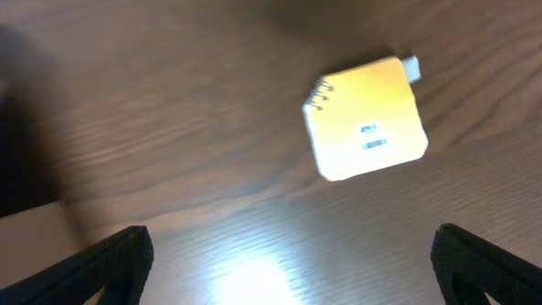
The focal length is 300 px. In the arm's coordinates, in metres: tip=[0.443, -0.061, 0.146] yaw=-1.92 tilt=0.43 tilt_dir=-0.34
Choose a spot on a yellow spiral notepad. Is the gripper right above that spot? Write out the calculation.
Yellow spiral notepad: pixel (364, 126)
Spot straight below the gripper: (292, 181)
Gap right in the picture ≈ 0.054 m
Gap up in the picture ≈ 0.045 m
Picture right, in the arm's axes = (cos(yaw), sin(yaw)) = (cos(-1.92), sin(-1.92)) = (-0.342, -0.940)
Picture up, in the arm's axes = (-sin(yaw), cos(yaw)) = (0.940, -0.342)
Move = gap right × picture right + gap up × picture up = 0.054 × (-0.342, -0.940) + 0.045 × (0.940, -0.342) = (0.024, -0.066) m
New position = tip + move = (0.443, -0.061) + (0.024, -0.066) = (0.467, -0.127) m
Length of the move = √(0.024² + (-0.066)²) = 0.070 m
Lined up (within 0.02 m)? 0.070 ≥ 0.02, so no
